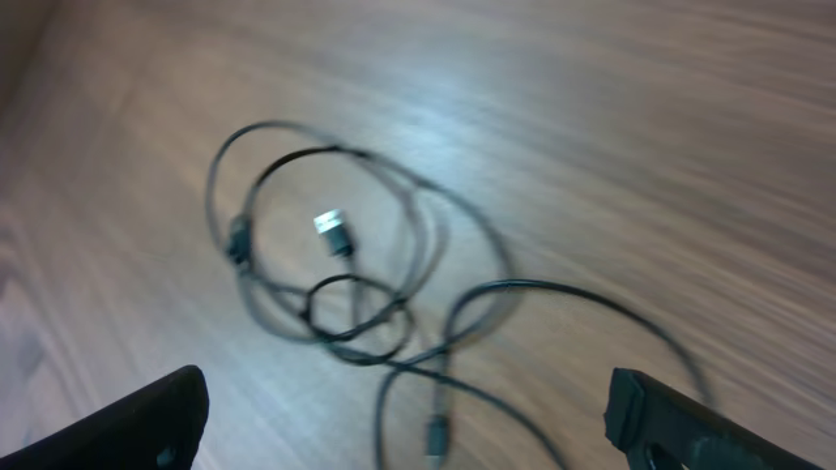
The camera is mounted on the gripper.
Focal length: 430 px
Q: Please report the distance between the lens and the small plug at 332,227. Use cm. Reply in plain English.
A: About 27.8 cm.
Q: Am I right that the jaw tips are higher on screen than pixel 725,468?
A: Yes.
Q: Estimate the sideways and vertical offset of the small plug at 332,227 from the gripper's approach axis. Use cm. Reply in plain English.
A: The gripper should go 5.5 cm to the left and 4.1 cm down.
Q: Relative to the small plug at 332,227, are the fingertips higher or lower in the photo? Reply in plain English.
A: In the photo, the fingertips appear lower than the small plug at 332,227.
